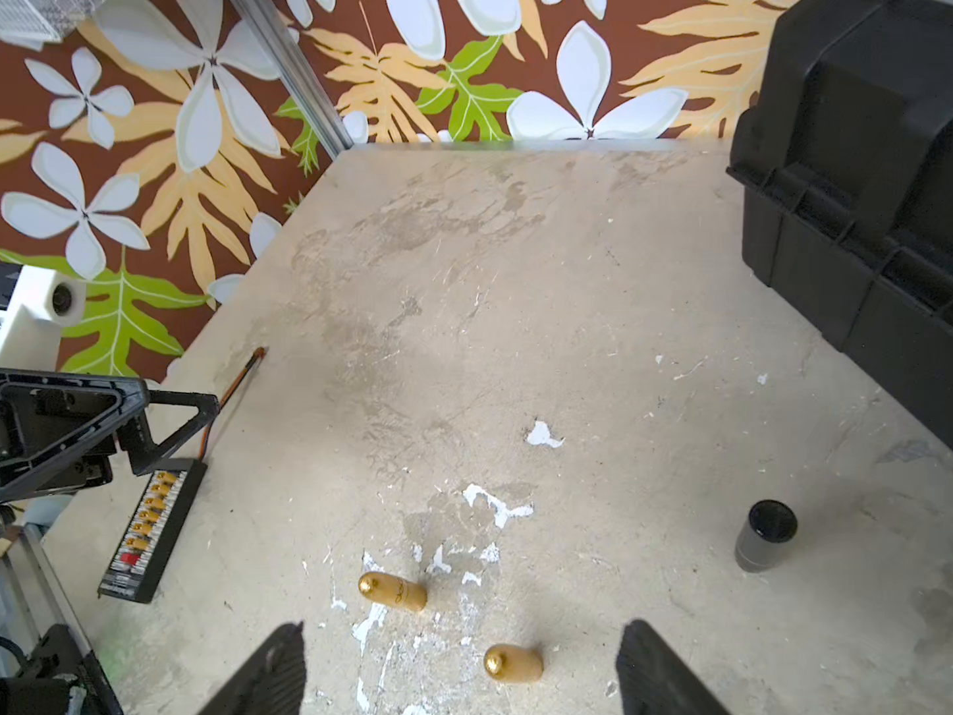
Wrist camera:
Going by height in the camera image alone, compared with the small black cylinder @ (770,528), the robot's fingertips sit lower.
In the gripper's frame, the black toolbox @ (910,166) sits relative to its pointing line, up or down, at 0.08 m up.
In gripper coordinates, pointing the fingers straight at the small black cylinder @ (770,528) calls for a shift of 0.15 m right and 0.06 m down.
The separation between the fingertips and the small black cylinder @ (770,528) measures 0.19 m.
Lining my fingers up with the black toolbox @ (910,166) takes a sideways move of 0.20 m right.
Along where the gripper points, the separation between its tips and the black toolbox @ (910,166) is 0.16 m.
